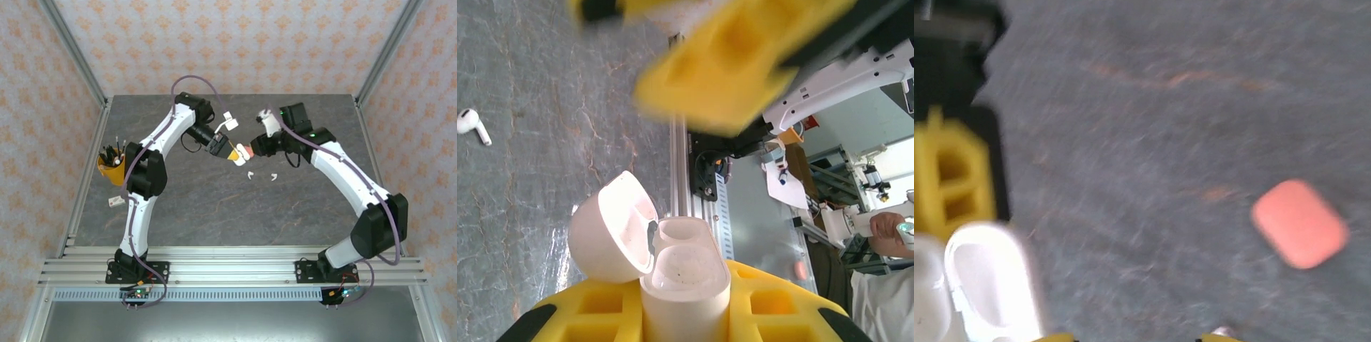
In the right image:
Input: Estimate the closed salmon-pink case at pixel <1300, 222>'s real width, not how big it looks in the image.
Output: roughly 60 millimeters
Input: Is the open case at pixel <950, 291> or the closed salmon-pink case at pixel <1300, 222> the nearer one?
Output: The open case, I think.
